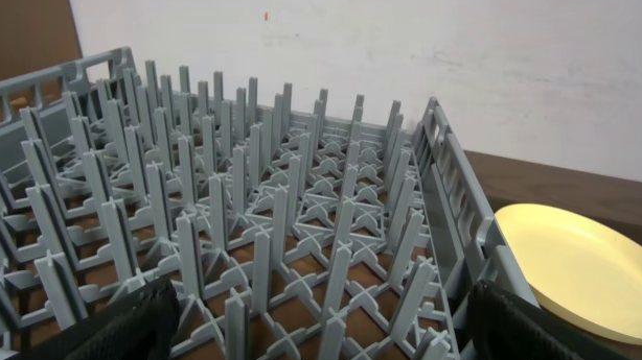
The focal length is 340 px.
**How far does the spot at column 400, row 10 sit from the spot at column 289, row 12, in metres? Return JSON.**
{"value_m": 0.173}

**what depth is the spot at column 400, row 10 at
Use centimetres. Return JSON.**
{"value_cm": 51.0}

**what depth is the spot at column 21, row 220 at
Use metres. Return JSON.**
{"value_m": 0.298}

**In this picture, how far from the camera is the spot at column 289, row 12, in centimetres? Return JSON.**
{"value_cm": 53.3}

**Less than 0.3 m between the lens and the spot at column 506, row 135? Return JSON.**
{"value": false}

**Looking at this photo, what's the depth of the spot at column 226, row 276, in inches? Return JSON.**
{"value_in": 10.8}

